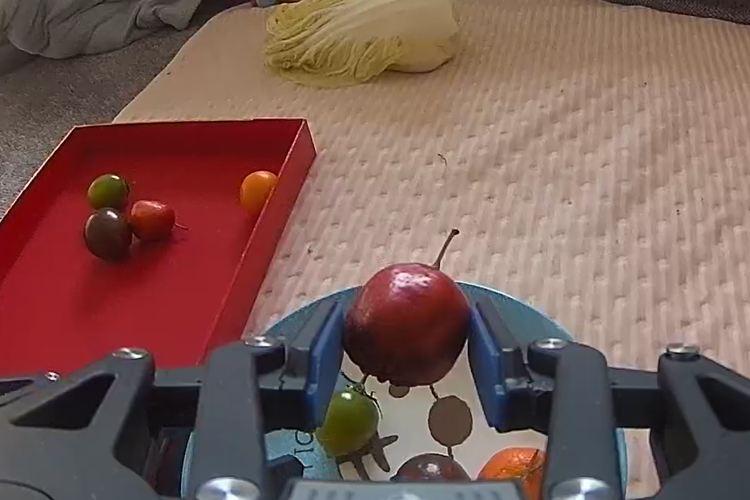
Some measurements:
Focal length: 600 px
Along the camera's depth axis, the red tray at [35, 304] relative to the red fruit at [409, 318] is farther.
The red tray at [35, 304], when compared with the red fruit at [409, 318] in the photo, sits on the left.
